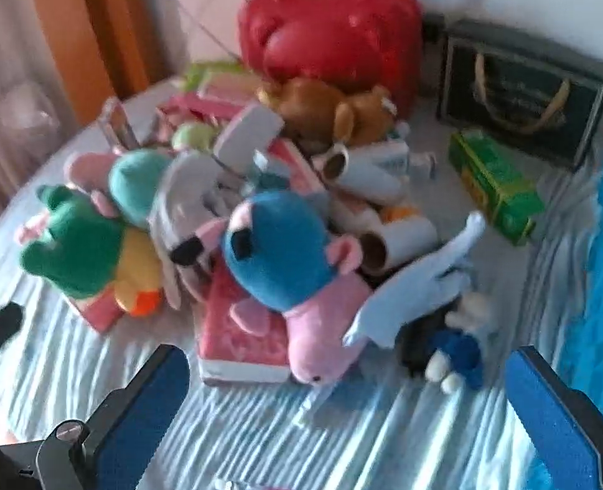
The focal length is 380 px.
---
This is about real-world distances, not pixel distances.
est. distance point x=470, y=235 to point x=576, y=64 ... 359 mm
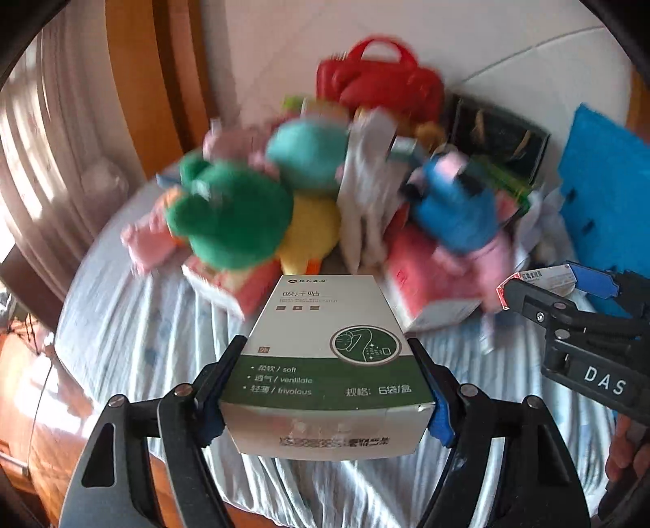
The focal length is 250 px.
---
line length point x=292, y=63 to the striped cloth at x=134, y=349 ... 790 mm
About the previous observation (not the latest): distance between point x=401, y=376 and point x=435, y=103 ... 523 mm
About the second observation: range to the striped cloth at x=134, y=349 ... 231 mm
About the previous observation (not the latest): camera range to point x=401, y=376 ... 355 mm
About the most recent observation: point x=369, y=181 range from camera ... 214 mm
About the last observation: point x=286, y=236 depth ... 238 mm
